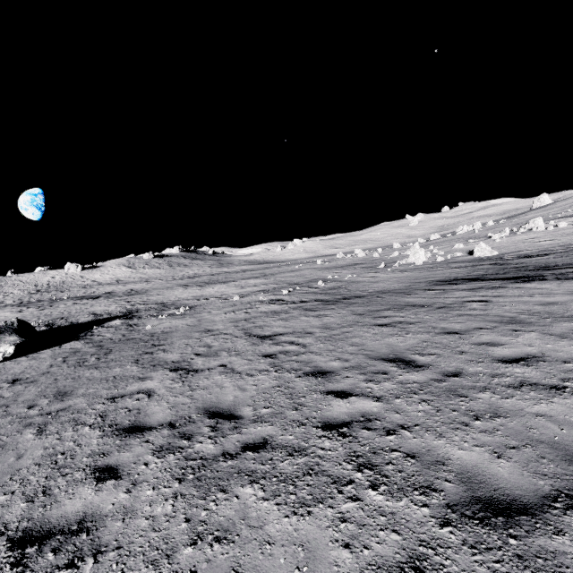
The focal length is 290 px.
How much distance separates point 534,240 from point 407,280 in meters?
20.0

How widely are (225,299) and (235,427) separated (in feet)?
62.3

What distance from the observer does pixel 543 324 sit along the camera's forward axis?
7.68 metres

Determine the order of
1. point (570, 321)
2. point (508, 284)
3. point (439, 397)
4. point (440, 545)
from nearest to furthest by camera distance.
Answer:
point (440, 545) < point (439, 397) < point (570, 321) < point (508, 284)

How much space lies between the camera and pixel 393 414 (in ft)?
15.5

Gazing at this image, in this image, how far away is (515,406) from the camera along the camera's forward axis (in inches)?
177

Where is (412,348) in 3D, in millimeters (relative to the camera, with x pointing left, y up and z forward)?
(-3243, -1604, 7387)

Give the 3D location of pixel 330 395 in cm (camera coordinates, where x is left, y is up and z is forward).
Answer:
(-88, -216, 569)

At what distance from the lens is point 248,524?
3.18 metres

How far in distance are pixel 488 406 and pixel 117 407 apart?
7.54 metres

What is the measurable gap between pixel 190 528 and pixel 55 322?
1044 inches

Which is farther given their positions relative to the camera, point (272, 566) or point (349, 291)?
point (349, 291)

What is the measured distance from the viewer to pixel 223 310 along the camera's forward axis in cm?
1850

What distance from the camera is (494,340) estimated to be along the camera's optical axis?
280 inches

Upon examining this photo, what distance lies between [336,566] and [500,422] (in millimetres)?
3132

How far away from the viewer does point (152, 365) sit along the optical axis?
9508 millimetres

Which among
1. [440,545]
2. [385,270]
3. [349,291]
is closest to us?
[440,545]

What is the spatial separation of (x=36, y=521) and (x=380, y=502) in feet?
14.3

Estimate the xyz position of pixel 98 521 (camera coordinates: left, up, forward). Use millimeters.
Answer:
(2336, -2913, 3551)

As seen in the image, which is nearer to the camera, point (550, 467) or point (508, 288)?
point (550, 467)

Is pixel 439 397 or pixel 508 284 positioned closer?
pixel 439 397

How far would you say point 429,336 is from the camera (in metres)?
8.09

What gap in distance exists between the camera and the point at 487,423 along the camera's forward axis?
4180 mm
